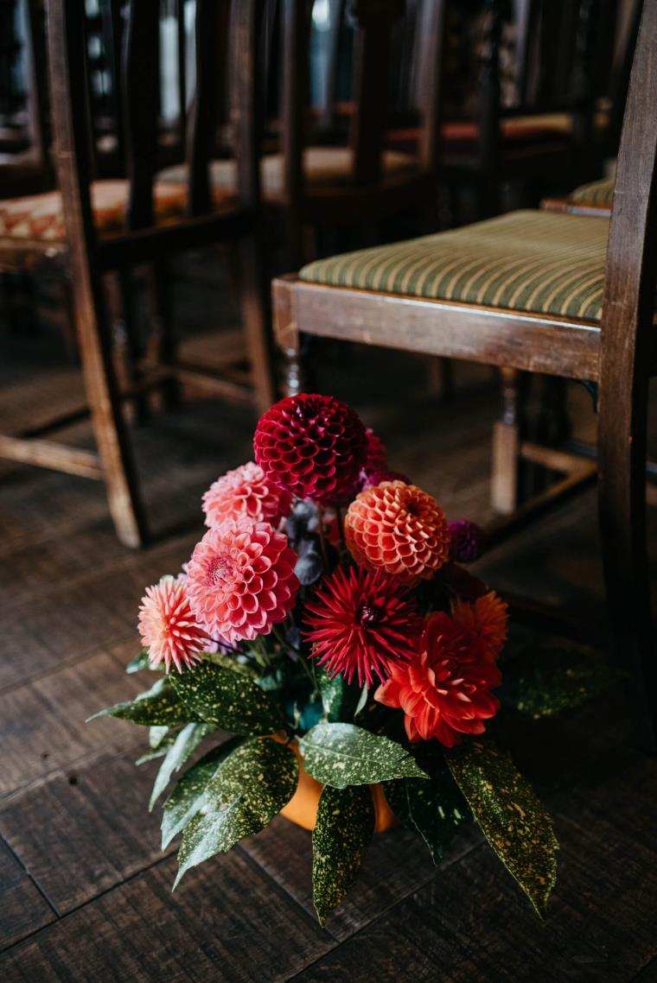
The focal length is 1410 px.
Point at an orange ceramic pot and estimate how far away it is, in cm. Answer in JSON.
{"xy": [312, 800], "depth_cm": 131.3}
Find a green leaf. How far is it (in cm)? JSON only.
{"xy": [507, 817], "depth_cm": 119.0}
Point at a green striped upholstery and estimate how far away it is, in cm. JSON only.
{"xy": [487, 264], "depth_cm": 142.3}
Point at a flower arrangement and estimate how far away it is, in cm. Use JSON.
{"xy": [333, 664], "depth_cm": 120.1}
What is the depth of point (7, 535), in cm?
195.2
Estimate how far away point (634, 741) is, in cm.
144.5
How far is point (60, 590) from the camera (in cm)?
178.5
